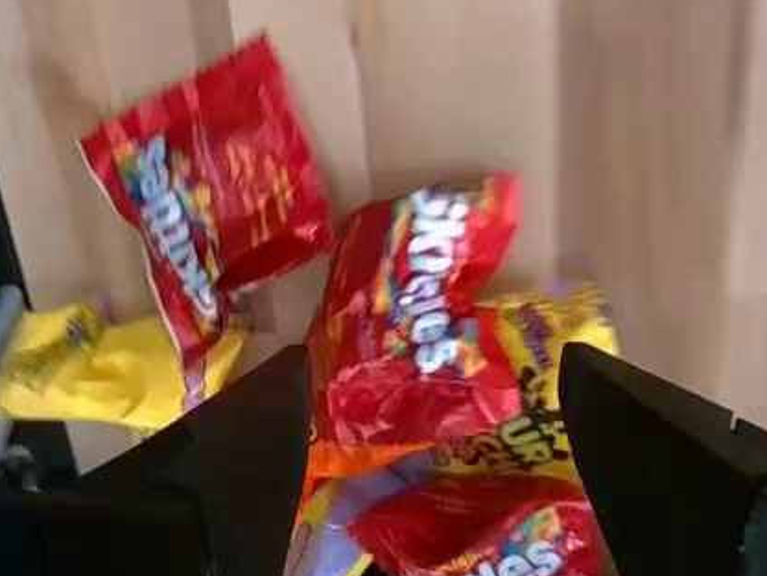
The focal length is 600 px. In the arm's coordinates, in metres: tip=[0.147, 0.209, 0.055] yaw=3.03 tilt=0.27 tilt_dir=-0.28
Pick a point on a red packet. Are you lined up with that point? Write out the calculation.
Red packet: pixel (413, 333)
Spot straight below the gripper: (480, 280)
Gap right in the image ≈ -0.014 m
Gap up in the image ≈ -0.011 m
Image right, in the arm's axes = (cos(yaw), sin(yaw)) = (cos(3.03), sin(3.03)) = (-0.994, 0.111)
Image up, in the arm's axes = (-sin(yaw), cos(yaw)) = (-0.111, -0.994)
Move = gap right * image right + gap up * image up = -0.014 * (-0.994, 0.111) + (-0.011) * (-0.111, -0.994) = (0.015, 0.009) m
New position = tip + move = (0.147, 0.209) + (0.015, 0.009) = (0.162, 0.218) m
Length of the move = sqrt(0.015^2 + 0.009^2) = 0.017 m
Lined up (within 0.02 m)? 0.017 < 0.02, so yes
